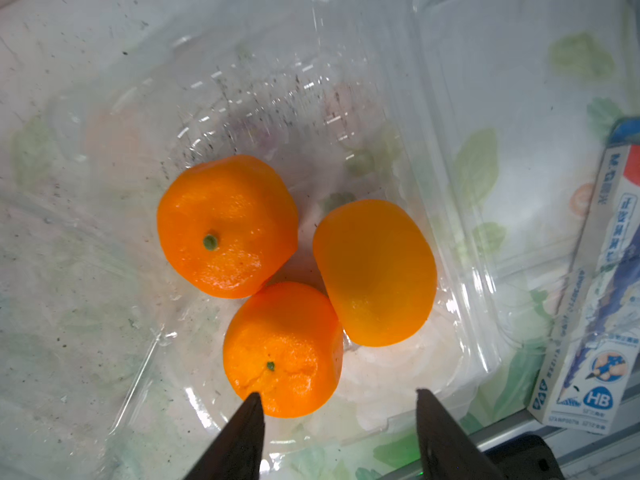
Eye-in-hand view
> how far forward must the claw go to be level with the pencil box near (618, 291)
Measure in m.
0.083m
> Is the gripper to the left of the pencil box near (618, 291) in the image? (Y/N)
Y
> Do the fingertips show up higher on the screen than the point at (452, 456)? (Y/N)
Y
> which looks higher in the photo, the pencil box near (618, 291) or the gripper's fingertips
the pencil box near (618, 291)
